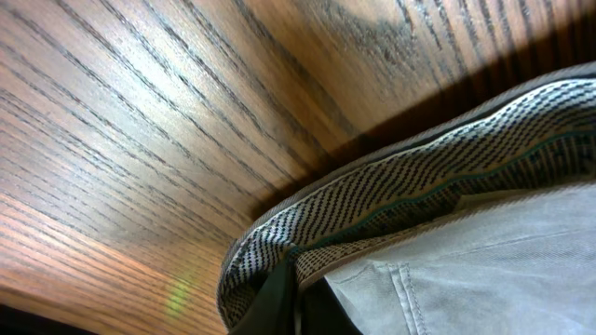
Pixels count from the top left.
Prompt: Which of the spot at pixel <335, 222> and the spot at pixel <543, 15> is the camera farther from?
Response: spot at pixel <335, 222>

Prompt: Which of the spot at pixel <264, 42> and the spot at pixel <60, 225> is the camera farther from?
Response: spot at pixel <60, 225>

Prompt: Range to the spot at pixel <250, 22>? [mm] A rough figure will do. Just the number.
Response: 60

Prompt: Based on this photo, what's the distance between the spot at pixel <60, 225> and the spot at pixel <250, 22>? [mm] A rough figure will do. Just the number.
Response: 98

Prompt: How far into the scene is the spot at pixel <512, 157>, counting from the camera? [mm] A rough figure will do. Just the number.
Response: 78

